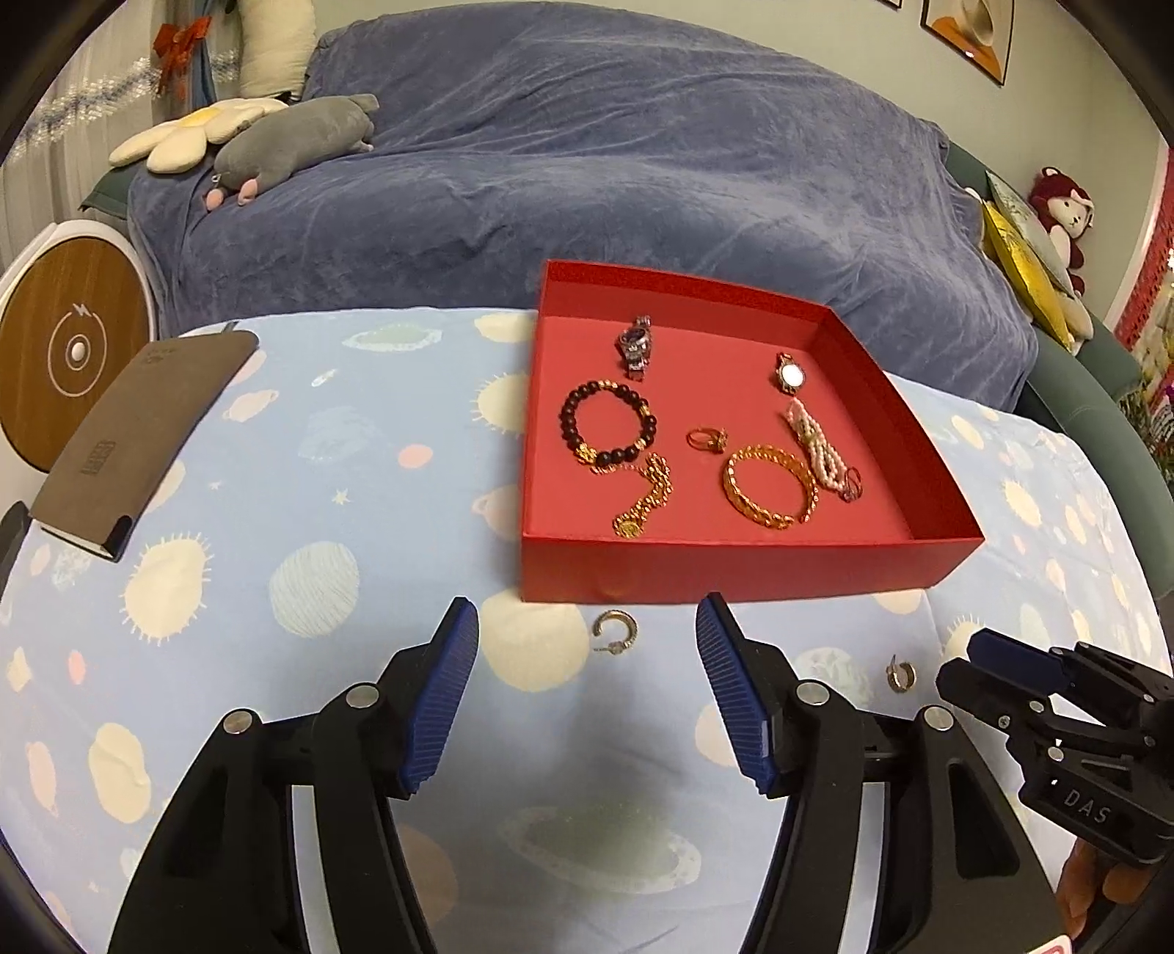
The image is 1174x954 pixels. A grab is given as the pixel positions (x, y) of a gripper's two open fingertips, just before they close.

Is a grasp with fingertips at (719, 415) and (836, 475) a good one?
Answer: No

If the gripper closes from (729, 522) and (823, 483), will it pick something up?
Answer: No

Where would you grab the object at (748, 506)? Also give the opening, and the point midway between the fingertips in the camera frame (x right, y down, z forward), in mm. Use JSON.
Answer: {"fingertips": [[744, 538], [788, 445]], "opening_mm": 88, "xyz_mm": [102, -4, 243]}

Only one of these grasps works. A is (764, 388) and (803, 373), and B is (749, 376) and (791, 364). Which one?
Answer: A

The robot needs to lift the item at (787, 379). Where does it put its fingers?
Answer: [[762, 369], [812, 396]]

